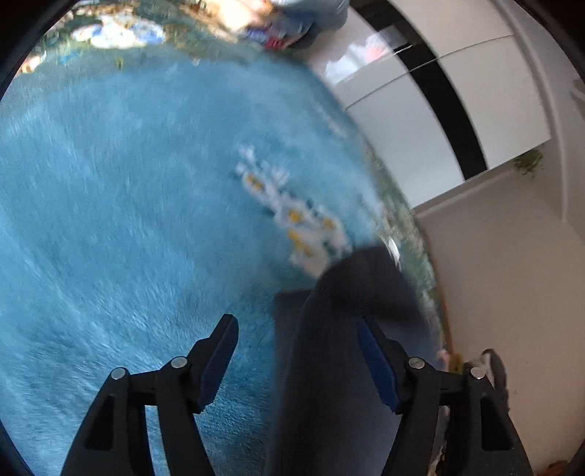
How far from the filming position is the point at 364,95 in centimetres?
120.9

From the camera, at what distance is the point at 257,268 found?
19.9 centimetres

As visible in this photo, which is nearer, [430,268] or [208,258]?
[208,258]

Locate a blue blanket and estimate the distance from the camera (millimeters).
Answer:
(127,201), 124 millimeters

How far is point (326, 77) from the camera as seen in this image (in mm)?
1164

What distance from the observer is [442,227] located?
8.517 feet

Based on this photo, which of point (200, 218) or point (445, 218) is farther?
point (445, 218)

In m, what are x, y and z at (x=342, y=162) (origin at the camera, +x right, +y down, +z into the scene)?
(0.123, -0.249, 0.541)

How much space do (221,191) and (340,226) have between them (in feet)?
0.731

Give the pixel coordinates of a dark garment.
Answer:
(328, 365)

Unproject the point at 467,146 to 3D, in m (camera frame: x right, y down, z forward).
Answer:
(1.355, -0.874, 1.224)

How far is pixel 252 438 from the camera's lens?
0.121 metres

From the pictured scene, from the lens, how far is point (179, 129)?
0.184 meters

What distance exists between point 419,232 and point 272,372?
4.368ft

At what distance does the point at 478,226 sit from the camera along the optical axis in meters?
2.146

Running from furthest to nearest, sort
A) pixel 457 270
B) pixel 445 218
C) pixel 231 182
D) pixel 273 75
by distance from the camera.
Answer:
pixel 445 218 > pixel 457 270 > pixel 273 75 > pixel 231 182

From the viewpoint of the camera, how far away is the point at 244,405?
0.431ft

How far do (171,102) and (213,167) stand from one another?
0.107m

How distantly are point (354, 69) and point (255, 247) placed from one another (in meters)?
1.592
